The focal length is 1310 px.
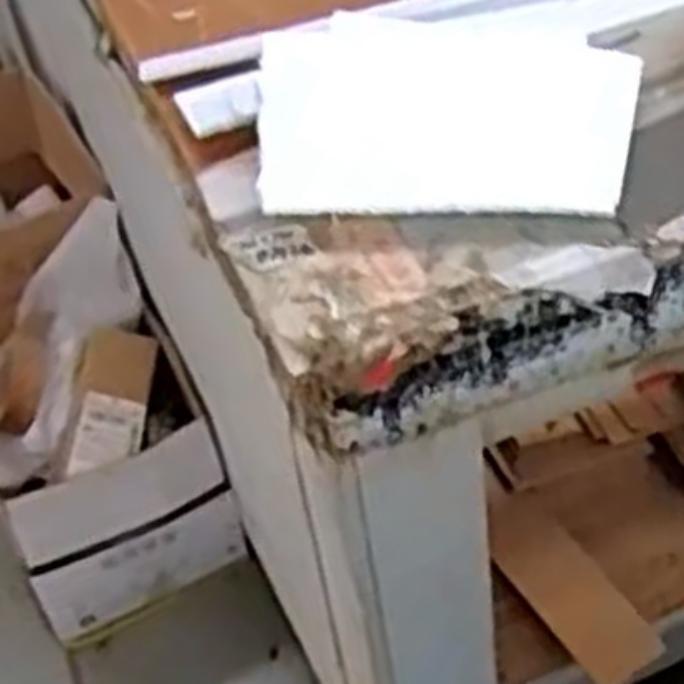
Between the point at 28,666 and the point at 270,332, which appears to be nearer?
the point at 270,332

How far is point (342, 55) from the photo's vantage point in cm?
104.8

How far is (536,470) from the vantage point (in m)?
1.35

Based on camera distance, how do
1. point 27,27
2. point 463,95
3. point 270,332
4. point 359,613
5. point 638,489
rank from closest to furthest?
point 270,332
point 463,95
point 359,613
point 638,489
point 27,27

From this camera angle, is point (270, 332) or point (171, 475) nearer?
point (270, 332)

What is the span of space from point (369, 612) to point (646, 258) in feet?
1.36

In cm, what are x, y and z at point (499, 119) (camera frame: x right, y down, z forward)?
(12.1, -17.0, 99.4)

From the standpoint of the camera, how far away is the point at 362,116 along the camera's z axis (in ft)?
3.28

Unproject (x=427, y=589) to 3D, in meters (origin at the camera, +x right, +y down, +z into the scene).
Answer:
(0.070, 0.204, 1.078)

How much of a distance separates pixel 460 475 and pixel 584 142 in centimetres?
27.4

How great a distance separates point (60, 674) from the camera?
168.5 centimetres

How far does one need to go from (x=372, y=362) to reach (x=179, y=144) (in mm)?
376

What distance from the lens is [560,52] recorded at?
103.9 centimetres

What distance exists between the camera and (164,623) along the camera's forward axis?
5.564 feet

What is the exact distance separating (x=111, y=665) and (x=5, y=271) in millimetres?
518

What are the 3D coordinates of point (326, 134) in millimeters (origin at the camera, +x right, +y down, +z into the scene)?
(-11, -156, 990)

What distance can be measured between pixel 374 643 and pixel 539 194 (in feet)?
1.47

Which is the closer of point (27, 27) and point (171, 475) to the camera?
point (171, 475)

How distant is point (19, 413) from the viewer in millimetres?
1657

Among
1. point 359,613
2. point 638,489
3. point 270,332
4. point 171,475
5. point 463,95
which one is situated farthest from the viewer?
point 171,475

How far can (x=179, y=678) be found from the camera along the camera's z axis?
1661 mm

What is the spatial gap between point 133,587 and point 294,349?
2.786 ft

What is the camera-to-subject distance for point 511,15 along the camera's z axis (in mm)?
1096
